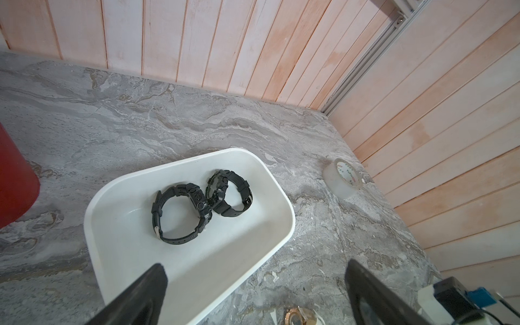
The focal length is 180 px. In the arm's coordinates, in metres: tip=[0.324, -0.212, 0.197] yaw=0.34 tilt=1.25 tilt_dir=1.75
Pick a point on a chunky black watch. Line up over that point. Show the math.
Chunky black watch: pixel (188, 190)
Going straight down, the gripper lands at: (202, 303)
Error right in the image ≈ -0.039 m
Error up in the image ≈ 0.120 m
Image right, in the arm's axes = (cos(yaw), sin(yaw)) = (cos(0.34), sin(0.34)) = (0.943, 0.333)
Image up, in the arm's axes = (-sin(yaw), cos(yaw)) = (-0.333, 0.943)
Move = error right · image right + error up · image up = -0.039 · (0.943, 0.333) + 0.120 · (-0.333, 0.943) = (-0.077, 0.100) m
Target = tip + move = (0.324, -0.212) + (-0.077, 0.100) = (0.247, -0.112) m
Distance to move = √((-0.077)² + 0.100²) = 0.126 m
Lined up to begin with (within 0.02 m)? 0.126 ≥ 0.02, so no
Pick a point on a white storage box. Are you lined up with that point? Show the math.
White storage box: pixel (208, 265)
Going straight down, the gripper lands at: (202, 303)
Error right in the image ≈ 0.013 m
Error up in the image ≈ 0.048 m
Image right, in the arm's axes = (cos(yaw), sin(yaw)) = (cos(0.34), sin(0.34)) = (0.943, 0.333)
Image up, in the arm's axes = (-sin(yaw), cos(yaw)) = (-0.333, 0.943)
Move = error right · image right + error up · image up = 0.013 · (0.943, 0.333) + 0.048 · (-0.333, 0.943) = (-0.004, 0.050) m
Target = tip + move = (0.324, -0.212) + (-0.004, 0.050) = (0.320, -0.162) m
Distance to move = √((-0.004)² + 0.050²) = 0.050 m
Lined up (within 0.02 m)? 0.050 ≥ 0.02, so no
